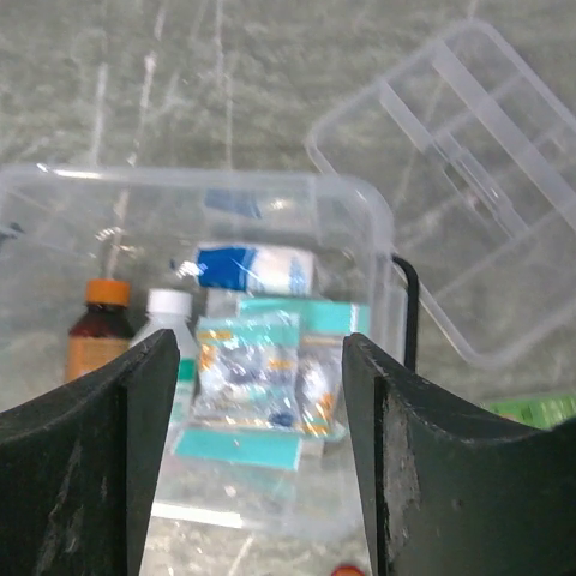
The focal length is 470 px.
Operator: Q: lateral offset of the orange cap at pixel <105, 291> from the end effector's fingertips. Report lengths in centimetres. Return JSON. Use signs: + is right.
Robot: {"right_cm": -11.4}
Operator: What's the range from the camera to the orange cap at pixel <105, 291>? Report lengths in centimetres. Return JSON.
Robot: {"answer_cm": 31.8}
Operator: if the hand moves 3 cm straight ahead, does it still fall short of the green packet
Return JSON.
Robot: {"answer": true}
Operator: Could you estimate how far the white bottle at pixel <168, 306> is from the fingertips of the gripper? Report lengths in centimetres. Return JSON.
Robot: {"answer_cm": 17.7}
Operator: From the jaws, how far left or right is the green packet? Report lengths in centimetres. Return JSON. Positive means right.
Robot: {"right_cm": 17.1}
